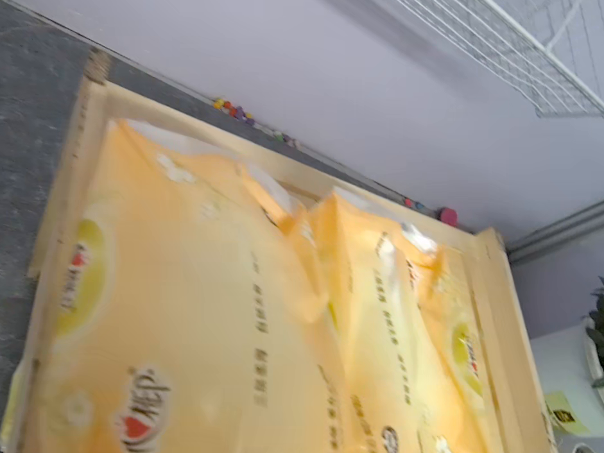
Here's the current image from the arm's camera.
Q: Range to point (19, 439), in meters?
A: Roughly 0.114 m from the viewpoint.
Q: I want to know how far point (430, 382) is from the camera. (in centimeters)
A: Point (430, 382) sits about 20.9 cm away.
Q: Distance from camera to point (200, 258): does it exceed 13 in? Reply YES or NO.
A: NO
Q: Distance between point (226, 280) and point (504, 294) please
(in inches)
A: Around 10.0 in.
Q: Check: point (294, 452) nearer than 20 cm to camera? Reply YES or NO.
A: YES
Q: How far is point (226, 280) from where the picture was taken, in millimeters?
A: I'd say 139 mm.
